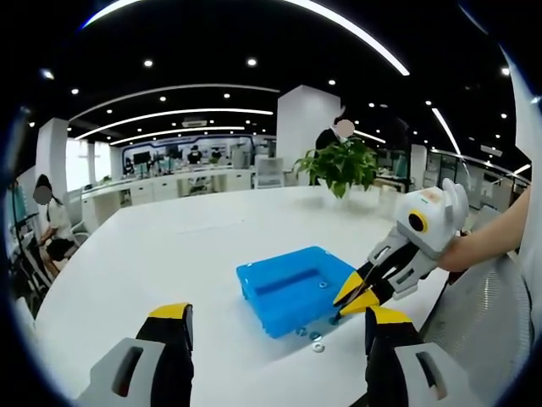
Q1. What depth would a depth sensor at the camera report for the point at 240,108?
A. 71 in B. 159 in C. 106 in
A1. B

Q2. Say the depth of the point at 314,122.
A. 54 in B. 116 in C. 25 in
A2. B

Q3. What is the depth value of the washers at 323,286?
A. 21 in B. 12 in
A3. B

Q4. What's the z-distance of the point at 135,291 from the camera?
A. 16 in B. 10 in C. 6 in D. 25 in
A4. B

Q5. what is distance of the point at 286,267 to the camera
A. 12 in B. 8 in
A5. A

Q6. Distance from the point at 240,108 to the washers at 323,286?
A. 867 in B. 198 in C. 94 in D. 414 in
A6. B

